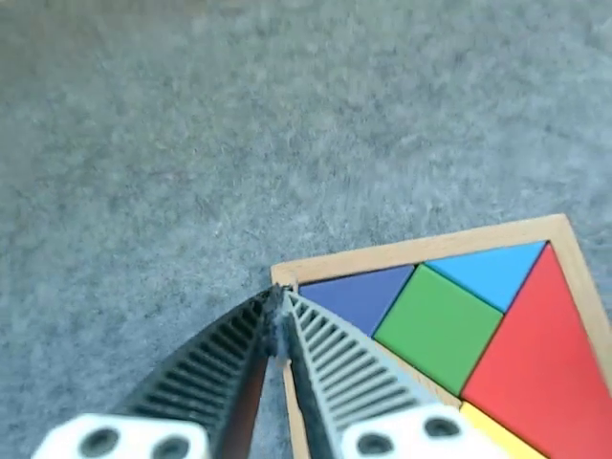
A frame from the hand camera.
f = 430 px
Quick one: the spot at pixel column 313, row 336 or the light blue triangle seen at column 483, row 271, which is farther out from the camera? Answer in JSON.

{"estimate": "light blue triangle seen at column 483, row 271"}

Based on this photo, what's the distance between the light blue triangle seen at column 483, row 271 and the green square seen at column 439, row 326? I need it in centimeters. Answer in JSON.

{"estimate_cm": 2.9}

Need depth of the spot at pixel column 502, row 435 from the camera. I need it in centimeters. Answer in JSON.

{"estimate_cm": 14.6}

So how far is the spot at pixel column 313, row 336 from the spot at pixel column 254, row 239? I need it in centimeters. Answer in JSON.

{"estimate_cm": 9.5}

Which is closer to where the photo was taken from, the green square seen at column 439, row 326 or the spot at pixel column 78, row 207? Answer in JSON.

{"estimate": "green square seen at column 439, row 326"}

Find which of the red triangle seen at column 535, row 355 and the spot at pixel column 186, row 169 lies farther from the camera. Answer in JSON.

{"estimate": "spot at pixel column 186, row 169"}

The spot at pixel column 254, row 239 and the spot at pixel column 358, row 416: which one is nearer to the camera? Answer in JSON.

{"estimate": "spot at pixel column 358, row 416"}

